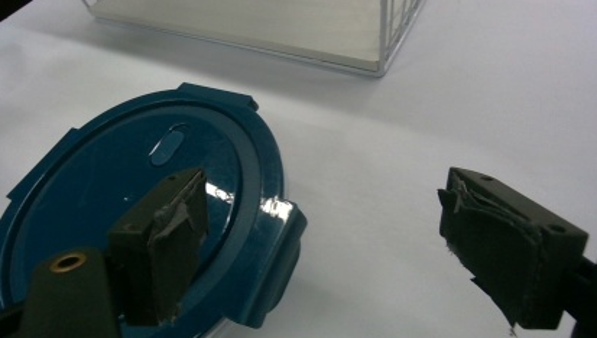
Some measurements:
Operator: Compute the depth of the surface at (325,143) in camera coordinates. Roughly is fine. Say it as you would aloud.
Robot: twenty-three centimetres
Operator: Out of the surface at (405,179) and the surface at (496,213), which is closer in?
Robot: the surface at (496,213)
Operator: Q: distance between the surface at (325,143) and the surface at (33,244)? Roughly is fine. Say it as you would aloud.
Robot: eighteen centimetres
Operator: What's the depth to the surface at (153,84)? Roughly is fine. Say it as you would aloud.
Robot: thirty-one centimetres
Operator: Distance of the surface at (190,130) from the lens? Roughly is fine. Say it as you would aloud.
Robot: sixteen centimetres
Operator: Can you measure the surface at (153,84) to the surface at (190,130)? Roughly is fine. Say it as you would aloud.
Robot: eighteen centimetres
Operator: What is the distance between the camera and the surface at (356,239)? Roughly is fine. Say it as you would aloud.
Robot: nineteen centimetres
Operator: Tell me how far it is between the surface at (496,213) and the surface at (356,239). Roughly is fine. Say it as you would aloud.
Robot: twelve centimetres
